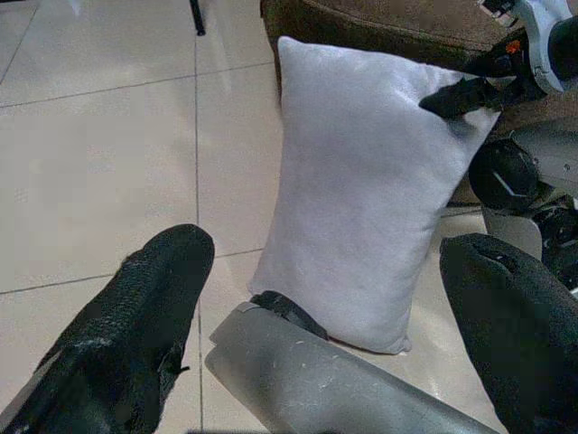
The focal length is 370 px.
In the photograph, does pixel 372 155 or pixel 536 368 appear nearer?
pixel 536 368

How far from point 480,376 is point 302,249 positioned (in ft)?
1.47

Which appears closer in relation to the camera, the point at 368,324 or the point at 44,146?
the point at 368,324

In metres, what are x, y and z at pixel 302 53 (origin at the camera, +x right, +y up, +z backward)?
(0.008, 0.193, -0.421)

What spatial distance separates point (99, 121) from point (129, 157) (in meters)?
0.15

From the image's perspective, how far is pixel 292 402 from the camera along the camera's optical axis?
7.97 inches

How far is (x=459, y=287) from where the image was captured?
9.3 centimetres

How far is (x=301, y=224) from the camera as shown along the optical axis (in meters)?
0.51

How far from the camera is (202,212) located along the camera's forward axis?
2.377ft

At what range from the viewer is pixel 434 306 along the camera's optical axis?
0.61 meters

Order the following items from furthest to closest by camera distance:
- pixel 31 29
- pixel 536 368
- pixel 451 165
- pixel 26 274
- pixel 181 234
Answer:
pixel 31 29
pixel 26 274
pixel 451 165
pixel 181 234
pixel 536 368

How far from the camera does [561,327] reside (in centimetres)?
6.2

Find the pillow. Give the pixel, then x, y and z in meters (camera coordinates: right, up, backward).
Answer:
(361,189), at (0.081, 0.037, -0.444)

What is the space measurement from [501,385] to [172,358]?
0.07m

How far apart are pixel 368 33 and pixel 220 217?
0.43 m

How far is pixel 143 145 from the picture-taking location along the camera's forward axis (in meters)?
0.82

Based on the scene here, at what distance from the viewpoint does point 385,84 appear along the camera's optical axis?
38.6 cm

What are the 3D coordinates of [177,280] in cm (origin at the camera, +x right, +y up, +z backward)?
(-2.5, -1.3, -7.9)
